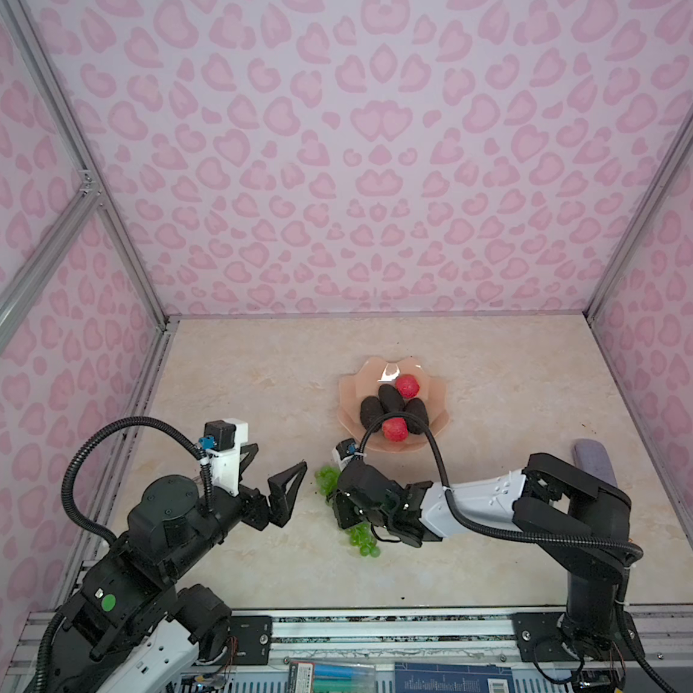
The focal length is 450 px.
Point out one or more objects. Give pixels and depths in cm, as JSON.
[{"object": "diagonal aluminium frame bar", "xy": [84, 192], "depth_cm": 92.1}]
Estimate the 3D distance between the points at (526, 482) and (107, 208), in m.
0.987
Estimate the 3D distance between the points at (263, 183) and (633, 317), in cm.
93.3
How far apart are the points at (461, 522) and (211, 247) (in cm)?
85.3
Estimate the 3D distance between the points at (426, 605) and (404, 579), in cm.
5.3
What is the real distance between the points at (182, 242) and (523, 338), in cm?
89.6
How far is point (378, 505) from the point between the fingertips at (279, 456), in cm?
17.0
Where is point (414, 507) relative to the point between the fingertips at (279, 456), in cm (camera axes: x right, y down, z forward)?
19.8, 7.5, -0.2
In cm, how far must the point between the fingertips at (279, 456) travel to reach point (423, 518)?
22.4
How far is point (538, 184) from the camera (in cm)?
98.7
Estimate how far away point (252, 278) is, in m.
1.172
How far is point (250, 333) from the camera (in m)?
1.207
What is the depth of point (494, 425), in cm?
101.4
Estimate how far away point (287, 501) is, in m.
0.605
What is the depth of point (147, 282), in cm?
116.8
